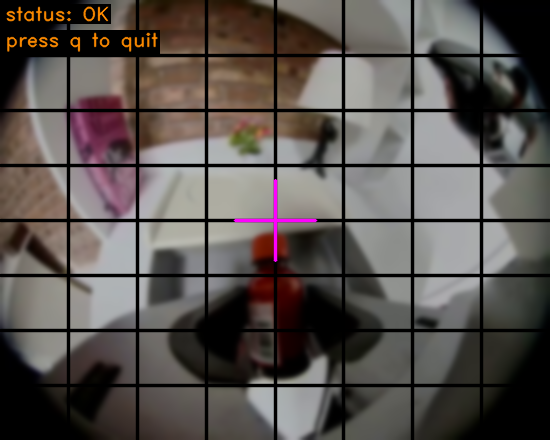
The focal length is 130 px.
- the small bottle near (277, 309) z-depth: 7.6 centimeters.
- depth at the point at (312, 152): 48.8 centimeters.
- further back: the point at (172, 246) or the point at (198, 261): The point at (198, 261).
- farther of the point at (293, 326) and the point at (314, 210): The point at (314, 210).
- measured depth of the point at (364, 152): 34.1 centimeters.
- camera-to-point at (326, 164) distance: 44.0 centimeters.
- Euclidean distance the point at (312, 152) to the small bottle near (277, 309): 55.2 centimeters.
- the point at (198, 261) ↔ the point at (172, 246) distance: 6.6 centimeters.
